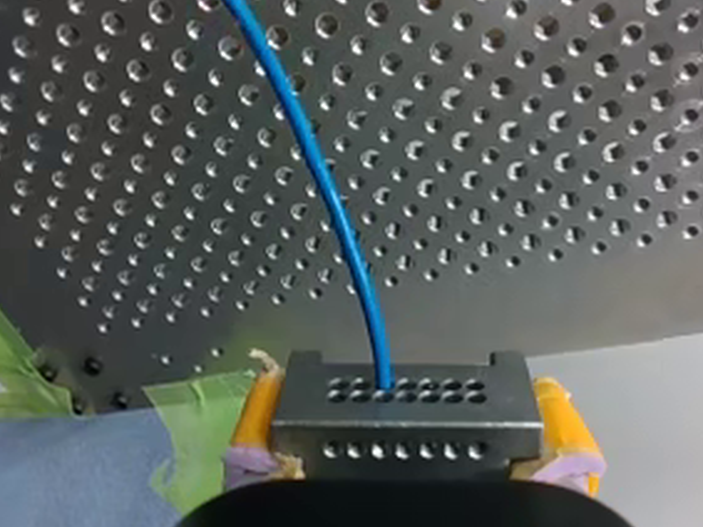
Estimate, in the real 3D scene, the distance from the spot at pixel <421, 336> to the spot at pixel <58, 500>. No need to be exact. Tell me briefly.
Around 34 cm.

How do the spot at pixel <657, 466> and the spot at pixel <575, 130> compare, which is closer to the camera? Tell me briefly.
That's the spot at pixel <575, 130>.

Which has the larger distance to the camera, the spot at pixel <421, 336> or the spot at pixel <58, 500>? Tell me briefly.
It's the spot at pixel <58, 500>.

